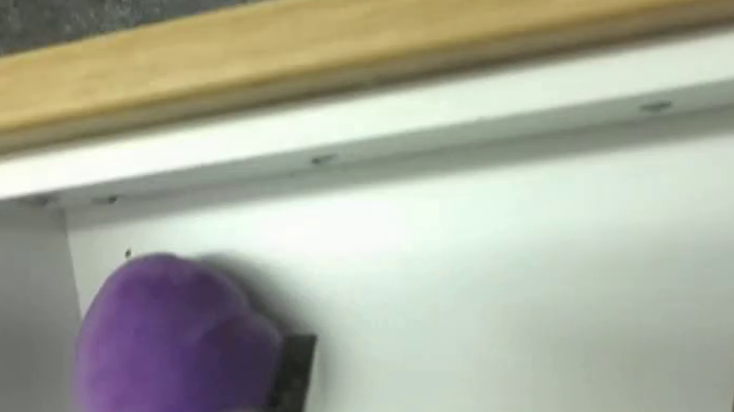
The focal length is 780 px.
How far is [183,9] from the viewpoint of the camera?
3.505 ft

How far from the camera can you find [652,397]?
27.1 cm

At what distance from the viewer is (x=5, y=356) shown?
27.9cm

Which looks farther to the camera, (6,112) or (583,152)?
(583,152)

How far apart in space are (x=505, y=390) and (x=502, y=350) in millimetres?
15

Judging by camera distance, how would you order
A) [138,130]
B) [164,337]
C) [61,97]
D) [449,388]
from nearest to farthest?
[61,97], [138,130], [164,337], [449,388]

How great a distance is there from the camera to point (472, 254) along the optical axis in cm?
28.5

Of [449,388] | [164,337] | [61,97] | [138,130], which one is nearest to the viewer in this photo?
[61,97]

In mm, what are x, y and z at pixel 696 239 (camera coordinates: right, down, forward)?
(113, 12, 267)

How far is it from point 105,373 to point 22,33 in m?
1.008

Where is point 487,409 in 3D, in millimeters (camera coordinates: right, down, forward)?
(45, 76, 285)

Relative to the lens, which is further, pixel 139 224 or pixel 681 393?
pixel 139 224

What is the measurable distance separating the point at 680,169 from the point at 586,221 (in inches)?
1.38

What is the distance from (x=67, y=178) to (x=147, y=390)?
0.249 feet

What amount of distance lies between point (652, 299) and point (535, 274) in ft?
0.134

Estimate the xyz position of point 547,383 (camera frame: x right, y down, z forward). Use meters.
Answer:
(0.066, 0.065, 0.279)

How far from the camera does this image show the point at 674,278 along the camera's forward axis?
0.269 m

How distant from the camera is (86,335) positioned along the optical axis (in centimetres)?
26.3

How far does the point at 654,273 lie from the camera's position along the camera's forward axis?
0.270 m

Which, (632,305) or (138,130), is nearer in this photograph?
(138,130)

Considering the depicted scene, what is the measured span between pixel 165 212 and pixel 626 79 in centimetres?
19.5

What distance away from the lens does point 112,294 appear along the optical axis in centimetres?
26.6

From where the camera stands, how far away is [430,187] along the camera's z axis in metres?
0.286
